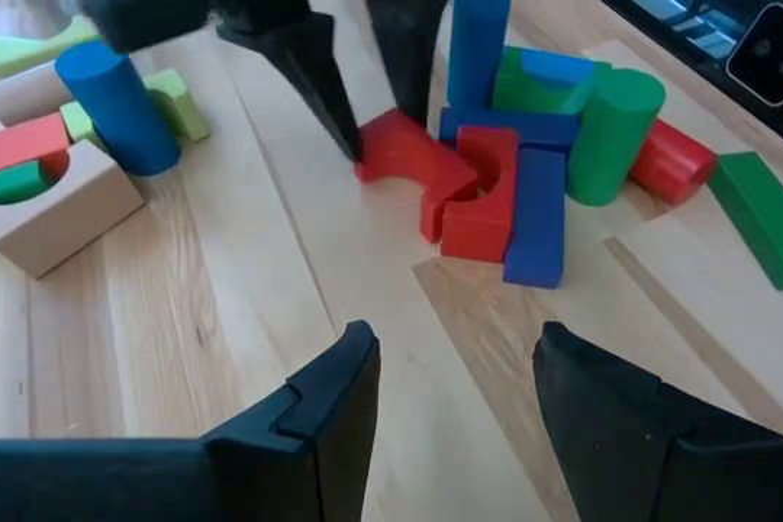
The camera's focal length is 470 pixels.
Suppose the red block @ (480, 218) leans over sideways onto the blue bar block @ (99, 77). Which side of the red block @ (480, 218) should be propped, left or right, camera's view?
left

In the camera image, which side of the blue bar block @ (99, 77), right or left, is the one farther from the gripper?
left

